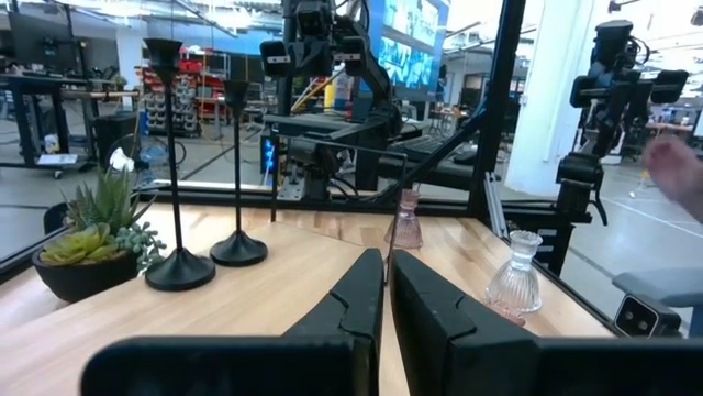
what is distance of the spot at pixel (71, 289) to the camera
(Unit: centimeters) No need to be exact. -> 38cm or so.
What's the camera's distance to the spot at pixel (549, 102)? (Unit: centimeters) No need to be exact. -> The camera is 287cm from the spot at pixel (549, 102).
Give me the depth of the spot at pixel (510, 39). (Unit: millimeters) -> Depth: 699mm.
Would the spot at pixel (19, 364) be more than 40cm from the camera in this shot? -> No
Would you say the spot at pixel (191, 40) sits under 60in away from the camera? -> No
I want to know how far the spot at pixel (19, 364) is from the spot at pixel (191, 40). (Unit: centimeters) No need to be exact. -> It comes to 386cm.
